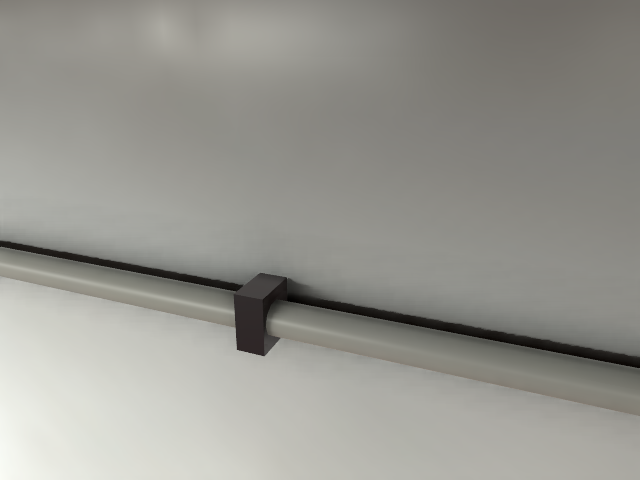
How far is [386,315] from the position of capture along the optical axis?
314 millimetres

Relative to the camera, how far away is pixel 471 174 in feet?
0.878

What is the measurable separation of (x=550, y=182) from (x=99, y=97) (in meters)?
0.290

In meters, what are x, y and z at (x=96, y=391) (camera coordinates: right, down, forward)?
(-0.200, 0.136, 0.447)

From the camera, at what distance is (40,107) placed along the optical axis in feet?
1.193

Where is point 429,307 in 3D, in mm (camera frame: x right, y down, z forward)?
(66, 41, 302)

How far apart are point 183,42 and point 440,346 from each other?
0.773 feet

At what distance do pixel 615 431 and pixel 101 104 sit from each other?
381mm

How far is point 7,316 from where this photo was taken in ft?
1.508

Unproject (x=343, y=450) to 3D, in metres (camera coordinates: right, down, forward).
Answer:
(0.017, 0.153, 0.363)

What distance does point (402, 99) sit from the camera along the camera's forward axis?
0.880ft

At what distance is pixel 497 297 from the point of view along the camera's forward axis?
0.284 meters

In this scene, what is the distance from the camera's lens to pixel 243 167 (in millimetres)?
318

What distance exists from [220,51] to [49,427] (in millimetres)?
412

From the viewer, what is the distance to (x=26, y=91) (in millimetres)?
364

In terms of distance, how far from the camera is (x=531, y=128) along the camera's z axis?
0.250 metres

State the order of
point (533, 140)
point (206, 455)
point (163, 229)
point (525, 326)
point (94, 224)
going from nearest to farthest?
point (533, 140)
point (525, 326)
point (163, 229)
point (94, 224)
point (206, 455)

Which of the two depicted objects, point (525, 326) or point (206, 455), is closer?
point (525, 326)

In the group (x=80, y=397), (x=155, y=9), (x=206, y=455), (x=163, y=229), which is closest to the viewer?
(x=155, y=9)

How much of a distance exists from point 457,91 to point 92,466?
477 millimetres

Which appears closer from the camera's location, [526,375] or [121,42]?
[526,375]

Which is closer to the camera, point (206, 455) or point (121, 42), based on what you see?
point (121, 42)

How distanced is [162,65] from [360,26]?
0.431ft
